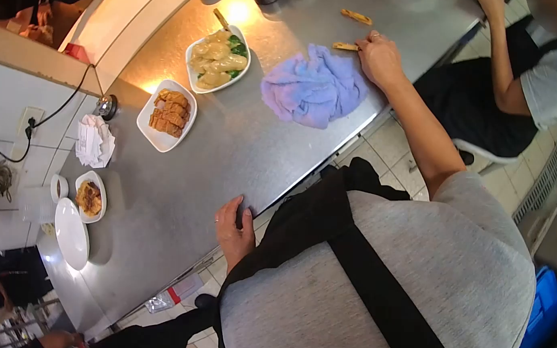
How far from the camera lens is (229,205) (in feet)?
1.553

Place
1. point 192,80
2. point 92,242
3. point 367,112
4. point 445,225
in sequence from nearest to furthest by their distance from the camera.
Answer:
1. point 445,225
2. point 367,112
3. point 192,80
4. point 92,242

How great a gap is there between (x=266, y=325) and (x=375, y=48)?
44.5cm

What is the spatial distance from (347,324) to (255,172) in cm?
37.9

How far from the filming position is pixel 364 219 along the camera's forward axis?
0.755 ft

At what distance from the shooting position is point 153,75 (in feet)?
1.913

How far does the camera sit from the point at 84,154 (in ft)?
1.801

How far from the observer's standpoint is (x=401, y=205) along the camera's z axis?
0.218m

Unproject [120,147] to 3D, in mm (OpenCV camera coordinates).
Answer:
(-484, -75, 644)

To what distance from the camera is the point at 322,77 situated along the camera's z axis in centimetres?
45.1

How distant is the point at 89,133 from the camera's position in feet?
1.744

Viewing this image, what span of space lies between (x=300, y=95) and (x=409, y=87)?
20.5 cm

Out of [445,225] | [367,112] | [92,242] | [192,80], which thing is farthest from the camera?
[92,242]

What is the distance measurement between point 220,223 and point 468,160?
105.1 centimetres

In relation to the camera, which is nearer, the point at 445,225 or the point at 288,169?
the point at 445,225

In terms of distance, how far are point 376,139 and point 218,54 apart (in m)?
0.990

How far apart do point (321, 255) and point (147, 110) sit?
517mm

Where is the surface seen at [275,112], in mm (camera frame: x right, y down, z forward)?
(-6, -125, 493)

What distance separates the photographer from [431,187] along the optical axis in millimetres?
352

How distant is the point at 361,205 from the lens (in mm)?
241

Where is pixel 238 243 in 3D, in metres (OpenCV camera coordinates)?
(-0.073, 0.128, 0.438)
